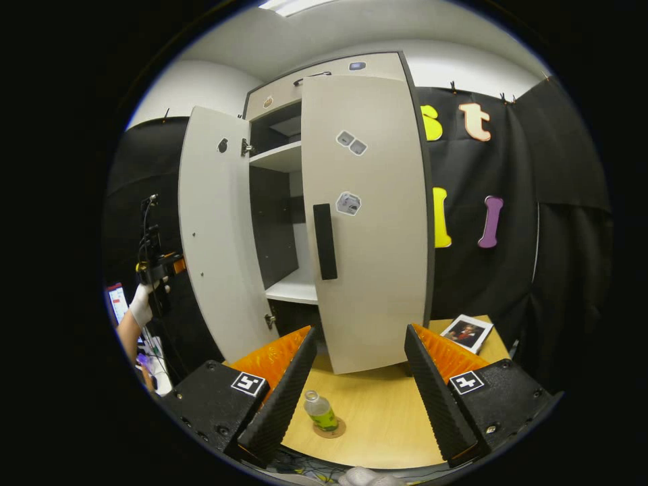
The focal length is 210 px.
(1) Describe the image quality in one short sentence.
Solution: The photo is evenly lit and fairly clear, with strong fisheye distortion and black borders around the round view.
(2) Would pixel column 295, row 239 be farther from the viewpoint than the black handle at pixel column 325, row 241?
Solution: Yes
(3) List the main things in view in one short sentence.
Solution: There is a pale cabinet with doors, a bottle on a wooden surface, black curtains with colourful letter shapes, a picture, a person's arm and two gripper jaws.
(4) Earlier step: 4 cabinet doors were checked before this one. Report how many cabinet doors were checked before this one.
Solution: 4 cabinet doors were checked before this one.
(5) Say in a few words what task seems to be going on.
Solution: Opening or closing a cabinet
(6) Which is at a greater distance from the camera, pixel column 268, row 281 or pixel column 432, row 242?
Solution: pixel column 268, row 281
